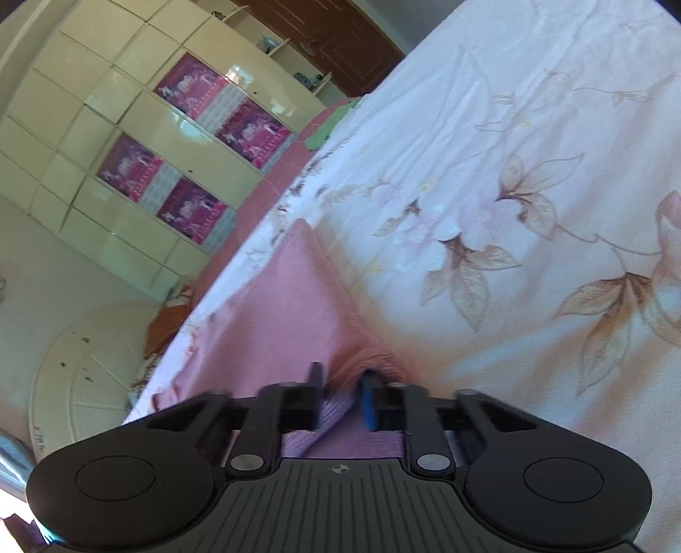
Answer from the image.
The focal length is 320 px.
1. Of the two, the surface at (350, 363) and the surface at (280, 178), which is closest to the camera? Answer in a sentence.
That would be the surface at (350, 363).
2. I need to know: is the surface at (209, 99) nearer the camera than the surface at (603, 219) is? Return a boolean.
false
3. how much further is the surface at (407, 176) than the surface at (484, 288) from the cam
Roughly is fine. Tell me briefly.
By about 9 centimetres.
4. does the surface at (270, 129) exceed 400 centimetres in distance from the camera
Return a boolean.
false
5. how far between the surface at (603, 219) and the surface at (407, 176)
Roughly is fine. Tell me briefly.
15 centimetres or so.
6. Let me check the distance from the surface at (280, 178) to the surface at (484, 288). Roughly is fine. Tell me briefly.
Looks like 154 centimetres.
